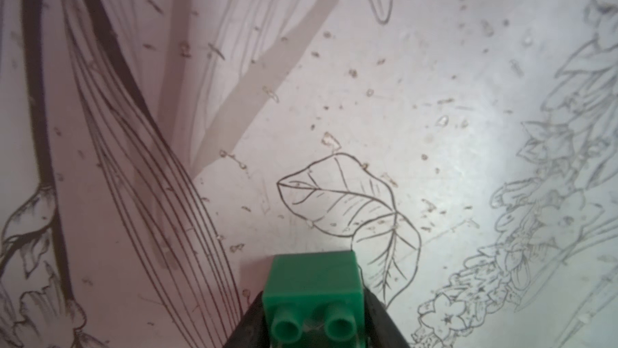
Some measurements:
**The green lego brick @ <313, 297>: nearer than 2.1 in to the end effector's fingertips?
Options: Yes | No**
Yes

